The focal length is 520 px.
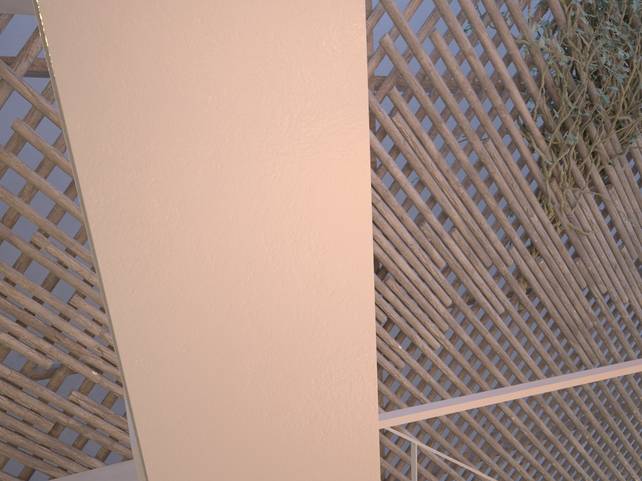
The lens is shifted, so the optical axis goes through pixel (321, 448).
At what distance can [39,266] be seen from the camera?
277 centimetres

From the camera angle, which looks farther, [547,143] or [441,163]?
[547,143]

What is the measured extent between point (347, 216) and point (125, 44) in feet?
0.41

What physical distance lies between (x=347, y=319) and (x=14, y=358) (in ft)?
10.2

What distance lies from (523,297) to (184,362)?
2.26 meters

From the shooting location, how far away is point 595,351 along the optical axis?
2.59 meters

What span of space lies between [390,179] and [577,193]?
1430 mm

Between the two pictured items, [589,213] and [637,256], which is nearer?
[589,213]

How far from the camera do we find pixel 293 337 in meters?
0.30

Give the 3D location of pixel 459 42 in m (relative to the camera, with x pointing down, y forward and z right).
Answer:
(-1.37, 1.74, 0.47)

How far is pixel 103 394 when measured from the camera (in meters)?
3.11

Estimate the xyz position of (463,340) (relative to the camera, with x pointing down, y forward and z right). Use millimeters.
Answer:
(-451, 2167, 599)

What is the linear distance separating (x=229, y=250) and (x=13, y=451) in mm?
1496

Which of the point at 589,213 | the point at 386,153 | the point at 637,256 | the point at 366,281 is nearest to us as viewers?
the point at 366,281

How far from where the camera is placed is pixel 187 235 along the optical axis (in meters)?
0.26

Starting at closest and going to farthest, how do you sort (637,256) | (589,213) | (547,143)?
(547,143)
(589,213)
(637,256)

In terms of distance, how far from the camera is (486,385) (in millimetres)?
2304

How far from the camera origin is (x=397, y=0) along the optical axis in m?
2.96

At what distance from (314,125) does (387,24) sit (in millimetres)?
3571

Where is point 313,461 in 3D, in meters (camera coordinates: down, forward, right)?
(0.01, 0.33, -0.01)

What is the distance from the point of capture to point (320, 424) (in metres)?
0.32

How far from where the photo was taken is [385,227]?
1822 mm

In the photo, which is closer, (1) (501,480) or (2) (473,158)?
(1) (501,480)
